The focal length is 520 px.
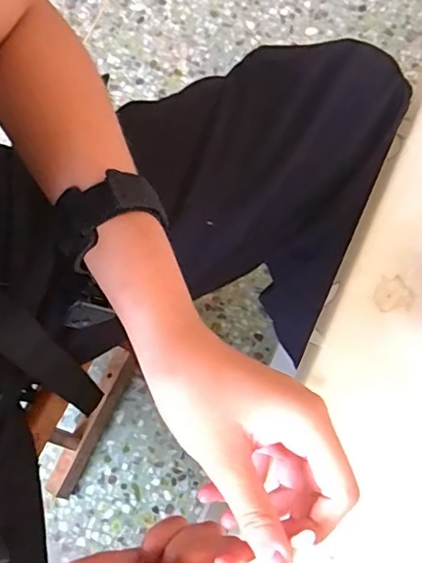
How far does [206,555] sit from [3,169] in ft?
1.052

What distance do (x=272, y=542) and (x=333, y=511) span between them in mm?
31

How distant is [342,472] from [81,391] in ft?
1.027

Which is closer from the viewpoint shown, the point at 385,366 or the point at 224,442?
the point at 224,442

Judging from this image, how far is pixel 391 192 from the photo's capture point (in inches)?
17.04

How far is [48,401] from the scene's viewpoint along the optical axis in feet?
1.530

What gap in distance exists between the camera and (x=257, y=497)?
0.220 meters

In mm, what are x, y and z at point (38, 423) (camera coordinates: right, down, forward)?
(-156, 129, 457)

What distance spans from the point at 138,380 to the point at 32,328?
0.442 m

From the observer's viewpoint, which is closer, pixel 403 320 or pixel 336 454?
pixel 336 454

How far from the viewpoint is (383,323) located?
15.79 inches

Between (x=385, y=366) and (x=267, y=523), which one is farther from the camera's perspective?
(x=385, y=366)

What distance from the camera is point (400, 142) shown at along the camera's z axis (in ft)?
1.451

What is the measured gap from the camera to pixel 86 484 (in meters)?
0.727

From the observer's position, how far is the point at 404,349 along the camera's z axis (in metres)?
0.389

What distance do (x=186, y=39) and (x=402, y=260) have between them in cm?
67.2

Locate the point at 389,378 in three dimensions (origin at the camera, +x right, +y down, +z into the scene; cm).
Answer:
(13.2, 7.4, 38.8)

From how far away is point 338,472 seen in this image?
22.3 cm

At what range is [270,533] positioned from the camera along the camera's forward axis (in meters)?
0.213

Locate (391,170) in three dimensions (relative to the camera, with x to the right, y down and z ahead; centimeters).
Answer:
(14.6, -8.8, 43.8)

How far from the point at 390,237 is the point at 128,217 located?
0.244 metres
